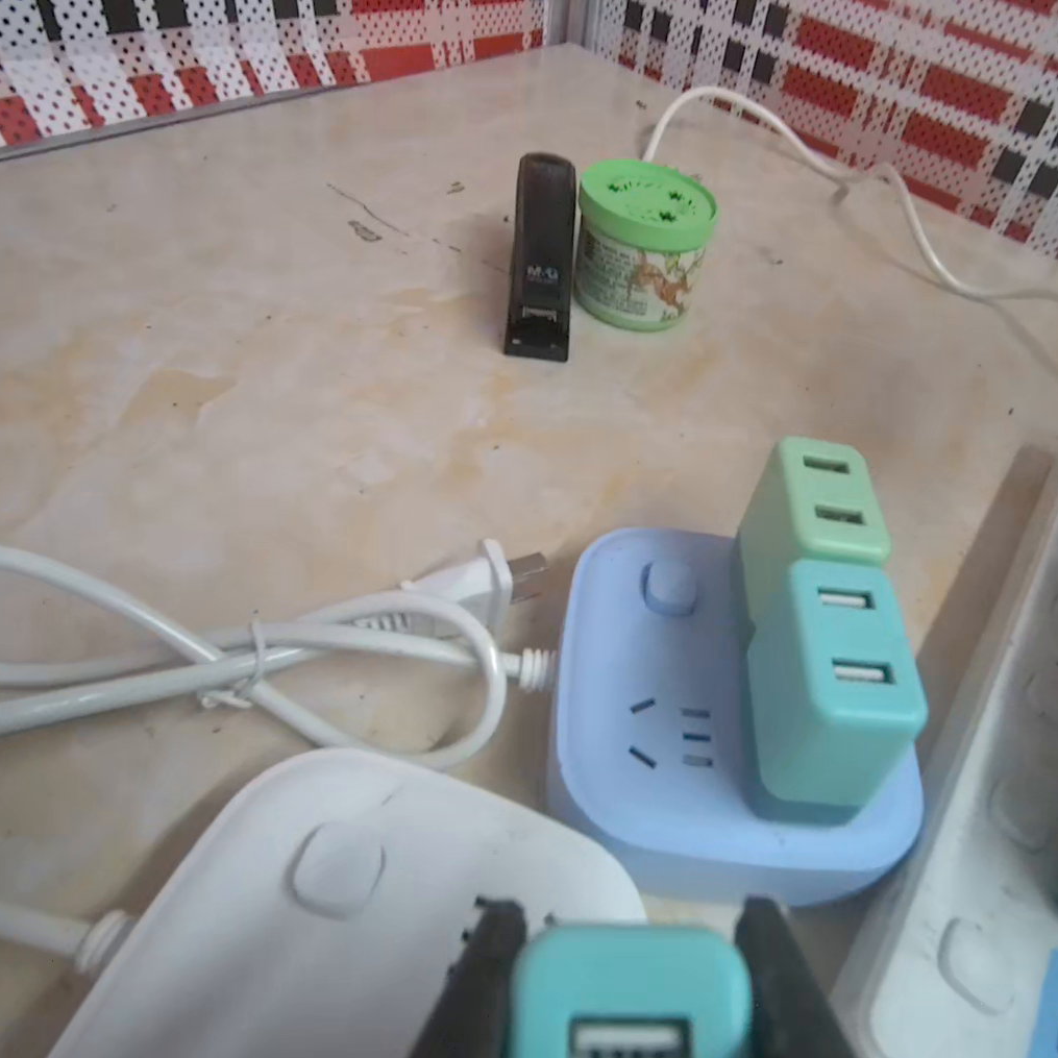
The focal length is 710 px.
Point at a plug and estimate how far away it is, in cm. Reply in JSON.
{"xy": [625, 1052], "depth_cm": 7.2}
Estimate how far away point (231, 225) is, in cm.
34.8
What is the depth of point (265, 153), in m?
0.401
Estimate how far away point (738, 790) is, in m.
0.174
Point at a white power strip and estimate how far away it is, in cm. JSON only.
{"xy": [308, 986], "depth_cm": 13.2}
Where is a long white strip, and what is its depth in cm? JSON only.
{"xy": [999, 791], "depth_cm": 18.5}
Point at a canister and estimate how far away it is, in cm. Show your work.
Location: (641, 249)
Endpoints: (618, 326), (657, 165)
Size in the image = √((657 − 618)² + (326 − 165)²) = 166 px
True size ≈ 8.0 cm
Depth = focal length × true size ÷ size in the image = 710 × 8.0 ÷ 166 = 34.2 cm
